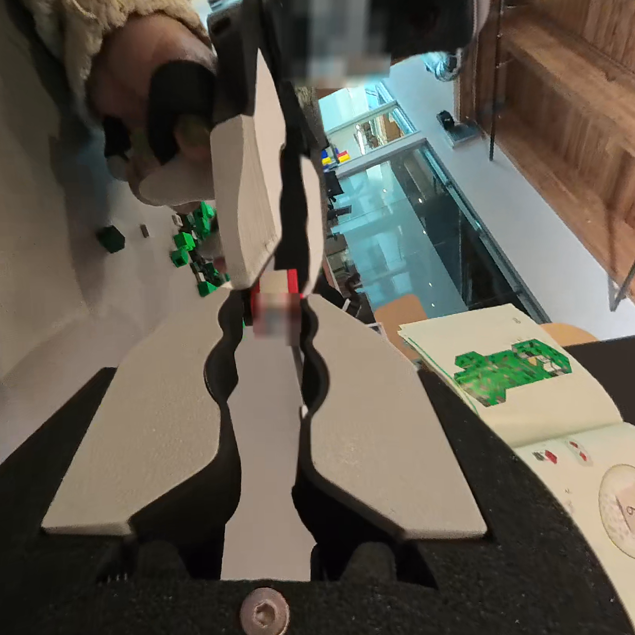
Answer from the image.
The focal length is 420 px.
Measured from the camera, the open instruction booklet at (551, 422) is 0.48 m away.
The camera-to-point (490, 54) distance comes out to 5.15 m.
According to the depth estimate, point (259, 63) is 0.15 m from the camera.
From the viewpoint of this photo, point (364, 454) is 0.07 m away.
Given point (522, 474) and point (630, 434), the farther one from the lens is point (630, 434).
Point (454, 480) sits 0.07 m from the camera.
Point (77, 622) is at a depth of 0.04 m.
